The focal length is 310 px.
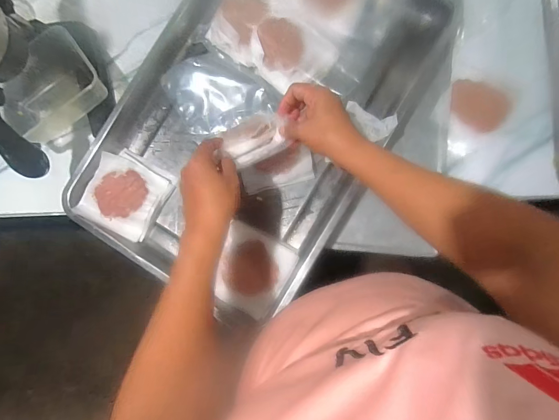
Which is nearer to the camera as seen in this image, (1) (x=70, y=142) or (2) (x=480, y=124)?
(2) (x=480, y=124)

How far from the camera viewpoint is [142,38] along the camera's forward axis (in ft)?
1.857

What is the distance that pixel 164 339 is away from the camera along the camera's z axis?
28.4 centimetres

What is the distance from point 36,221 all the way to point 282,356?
1.471 metres

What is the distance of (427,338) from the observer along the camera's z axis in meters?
0.182

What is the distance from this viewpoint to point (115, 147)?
1.723ft

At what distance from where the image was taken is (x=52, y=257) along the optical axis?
53.58 inches

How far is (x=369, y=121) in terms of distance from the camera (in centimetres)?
44.7

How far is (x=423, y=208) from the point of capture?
0.296 meters

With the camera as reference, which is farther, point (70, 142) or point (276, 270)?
point (70, 142)

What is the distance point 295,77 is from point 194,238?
0.983ft

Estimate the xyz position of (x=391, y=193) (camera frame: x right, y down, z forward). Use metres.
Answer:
(0.114, -0.016, 0.313)

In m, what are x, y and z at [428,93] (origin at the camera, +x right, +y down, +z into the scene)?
(0.237, -0.185, 0.489)

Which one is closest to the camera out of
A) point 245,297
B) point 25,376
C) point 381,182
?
point 381,182

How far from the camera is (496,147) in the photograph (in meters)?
0.491

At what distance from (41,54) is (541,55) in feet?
2.654

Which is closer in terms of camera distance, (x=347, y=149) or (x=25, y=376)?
(x=347, y=149)

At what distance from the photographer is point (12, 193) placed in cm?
59.1

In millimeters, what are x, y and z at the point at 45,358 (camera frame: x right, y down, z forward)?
(-1117, 709, 1468)

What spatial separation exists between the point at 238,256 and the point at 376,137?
0.271 m

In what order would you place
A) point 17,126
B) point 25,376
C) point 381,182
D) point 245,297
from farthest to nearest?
point 25,376
point 17,126
point 245,297
point 381,182

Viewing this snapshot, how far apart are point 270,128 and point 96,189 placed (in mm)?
312

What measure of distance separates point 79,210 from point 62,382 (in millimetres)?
1396
